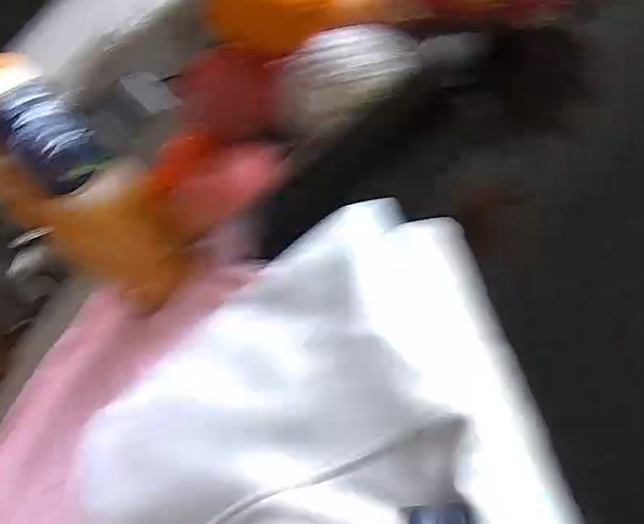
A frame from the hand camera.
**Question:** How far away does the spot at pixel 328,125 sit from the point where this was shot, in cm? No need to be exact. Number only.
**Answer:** 39

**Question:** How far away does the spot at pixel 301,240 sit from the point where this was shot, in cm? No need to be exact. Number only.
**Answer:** 41

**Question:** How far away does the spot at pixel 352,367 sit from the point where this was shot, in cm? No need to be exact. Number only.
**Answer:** 20

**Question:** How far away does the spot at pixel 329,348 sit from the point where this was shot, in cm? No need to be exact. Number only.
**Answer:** 21

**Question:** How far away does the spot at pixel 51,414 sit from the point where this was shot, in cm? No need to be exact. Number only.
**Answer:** 53

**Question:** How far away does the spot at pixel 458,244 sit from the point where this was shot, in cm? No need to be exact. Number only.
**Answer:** 30

